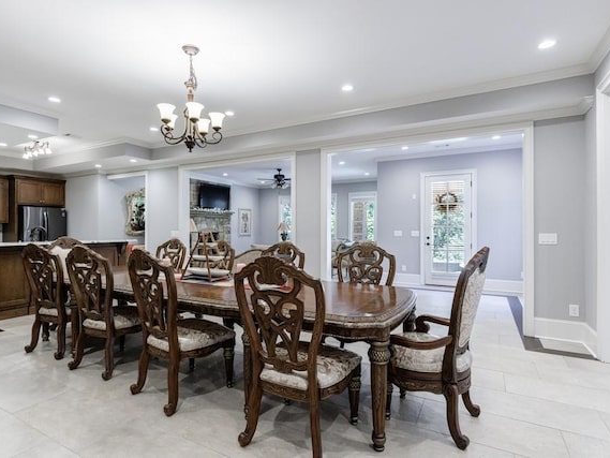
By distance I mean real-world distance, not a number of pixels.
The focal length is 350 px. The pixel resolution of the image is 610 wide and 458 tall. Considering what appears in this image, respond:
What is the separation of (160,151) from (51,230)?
10.8 ft

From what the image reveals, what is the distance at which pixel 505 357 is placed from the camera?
3.28m

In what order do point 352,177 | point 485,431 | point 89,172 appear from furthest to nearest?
point 352,177, point 89,172, point 485,431

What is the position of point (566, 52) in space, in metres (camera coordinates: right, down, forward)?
(2.25, -1.52, 3.09)

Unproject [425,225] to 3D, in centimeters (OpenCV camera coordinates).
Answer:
(245, -7, 726)

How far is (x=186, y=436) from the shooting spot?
6.52 feet

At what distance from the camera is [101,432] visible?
2004 millimetres

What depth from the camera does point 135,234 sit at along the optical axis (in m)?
7.60

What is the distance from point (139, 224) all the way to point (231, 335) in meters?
6.06

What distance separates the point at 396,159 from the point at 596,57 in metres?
4.39

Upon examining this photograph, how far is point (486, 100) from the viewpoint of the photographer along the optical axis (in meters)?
3.78

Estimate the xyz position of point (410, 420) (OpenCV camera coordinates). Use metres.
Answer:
(0.65, 1.18, 2.19)

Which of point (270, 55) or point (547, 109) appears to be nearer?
point (270, 55)

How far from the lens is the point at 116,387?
258 cm

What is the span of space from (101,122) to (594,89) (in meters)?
5.81

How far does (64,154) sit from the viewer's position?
6.70 m

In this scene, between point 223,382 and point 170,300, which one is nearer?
point 170,300

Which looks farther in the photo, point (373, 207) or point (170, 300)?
point (373, 207)

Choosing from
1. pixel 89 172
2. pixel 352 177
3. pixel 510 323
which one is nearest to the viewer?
pixel 510 323

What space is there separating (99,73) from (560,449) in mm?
4519

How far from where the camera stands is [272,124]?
16.6ft

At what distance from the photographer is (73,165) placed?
6.71 metres

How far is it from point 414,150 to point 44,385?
656cm
